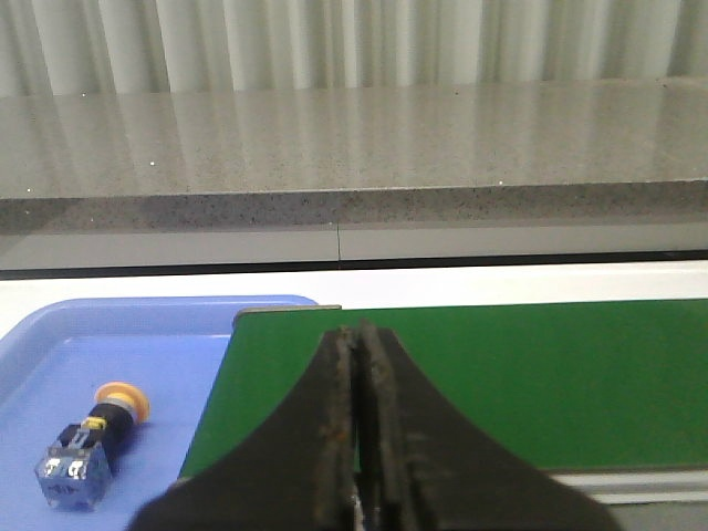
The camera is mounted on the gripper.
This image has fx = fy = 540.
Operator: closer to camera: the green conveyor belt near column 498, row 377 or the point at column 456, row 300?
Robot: The green conveyor belt near column 498, row 377
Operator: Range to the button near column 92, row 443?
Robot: Approximately 336 millimetres
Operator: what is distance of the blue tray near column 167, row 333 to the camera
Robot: Approximately 488 millimetres
